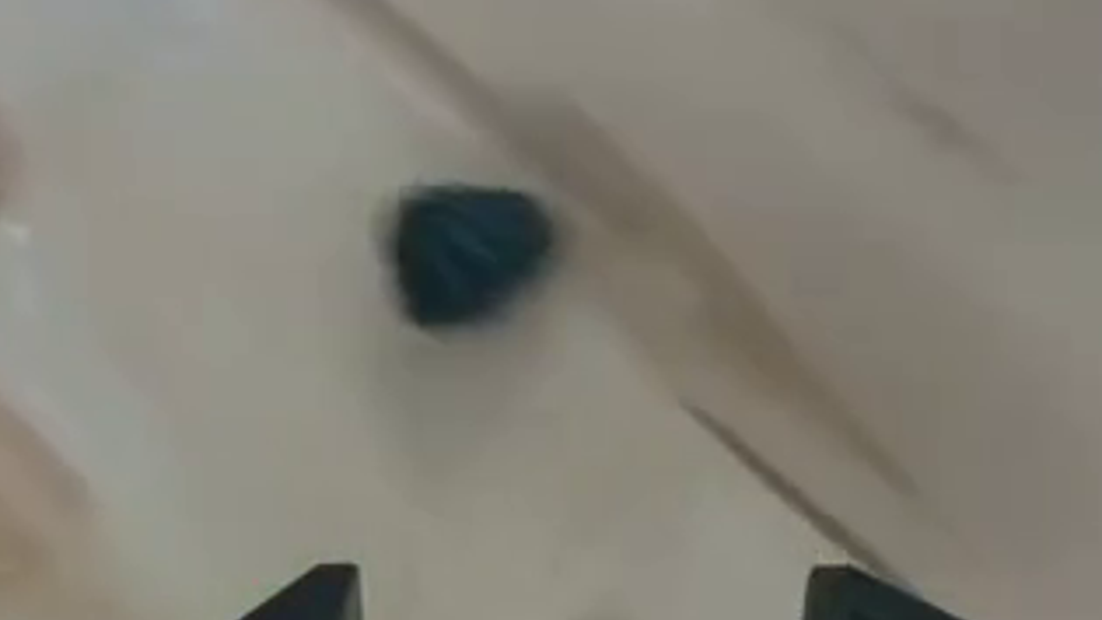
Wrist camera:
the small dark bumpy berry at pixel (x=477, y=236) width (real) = 2.5 centimetres
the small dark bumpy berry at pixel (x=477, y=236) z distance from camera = 17.2 centimetres
